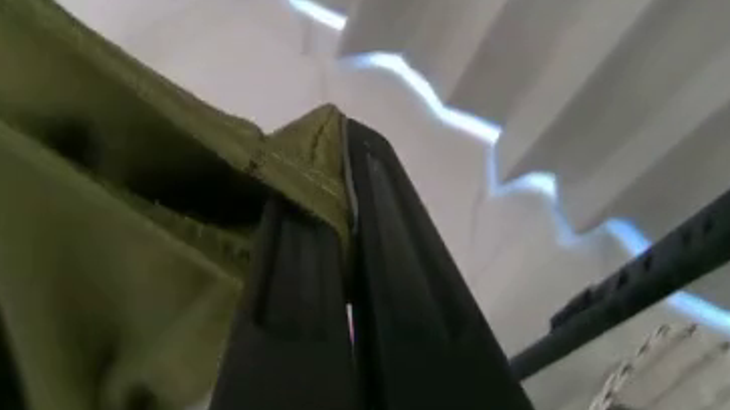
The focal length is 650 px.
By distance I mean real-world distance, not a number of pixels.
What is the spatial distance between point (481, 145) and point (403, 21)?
11.93 inches

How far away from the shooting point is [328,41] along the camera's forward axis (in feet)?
4.589

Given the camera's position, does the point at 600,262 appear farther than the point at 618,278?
Yes

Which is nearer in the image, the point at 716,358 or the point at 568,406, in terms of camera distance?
the point at 716,358

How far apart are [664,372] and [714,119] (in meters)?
0.466

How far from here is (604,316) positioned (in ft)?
1.896

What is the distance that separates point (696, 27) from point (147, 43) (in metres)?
0.949

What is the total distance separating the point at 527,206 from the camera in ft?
4.389

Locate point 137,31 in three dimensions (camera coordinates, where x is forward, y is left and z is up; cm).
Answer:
(124.7, 46.1, 35.3)

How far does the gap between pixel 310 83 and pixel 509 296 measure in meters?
0.560

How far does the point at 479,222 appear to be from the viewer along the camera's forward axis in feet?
4.187

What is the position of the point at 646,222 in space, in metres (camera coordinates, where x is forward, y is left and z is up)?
(1.288, -0.516, -0.028)

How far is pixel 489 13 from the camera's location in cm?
119.3

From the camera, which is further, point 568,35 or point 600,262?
point 600,262

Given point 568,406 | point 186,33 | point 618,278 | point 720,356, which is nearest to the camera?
point 618,278

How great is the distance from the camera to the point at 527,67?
48.79 inches

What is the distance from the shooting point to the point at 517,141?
1.288 m

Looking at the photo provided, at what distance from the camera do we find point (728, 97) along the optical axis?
100.0cm

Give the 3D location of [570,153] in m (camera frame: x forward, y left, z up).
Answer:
(1.256, -0.372, 0.098)

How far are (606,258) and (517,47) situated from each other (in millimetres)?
444

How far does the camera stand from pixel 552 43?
118.1 cm

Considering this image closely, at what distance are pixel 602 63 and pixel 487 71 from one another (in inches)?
9.60

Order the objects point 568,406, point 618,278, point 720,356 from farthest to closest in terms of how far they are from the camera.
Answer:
point 568,406, point 720,356, point 618,278
